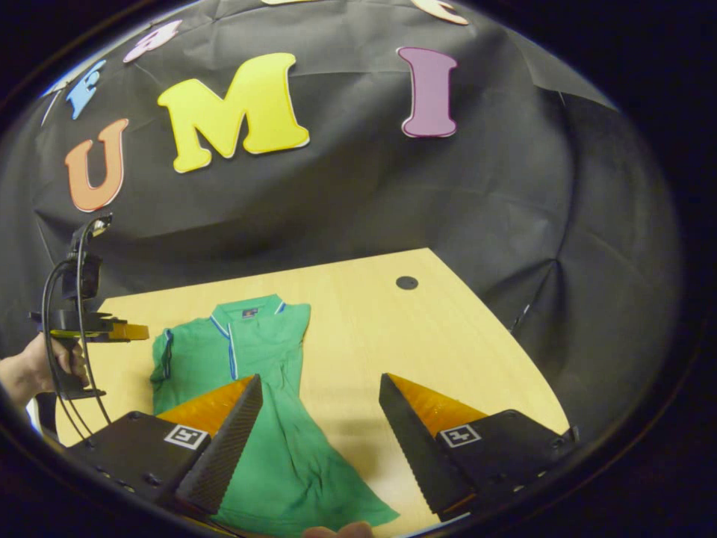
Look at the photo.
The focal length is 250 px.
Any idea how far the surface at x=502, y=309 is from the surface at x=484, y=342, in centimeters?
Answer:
40.7
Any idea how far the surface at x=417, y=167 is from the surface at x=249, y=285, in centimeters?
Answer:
54.3
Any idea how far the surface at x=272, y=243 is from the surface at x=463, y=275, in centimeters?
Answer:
56.2
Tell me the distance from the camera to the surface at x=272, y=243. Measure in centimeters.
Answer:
59.2
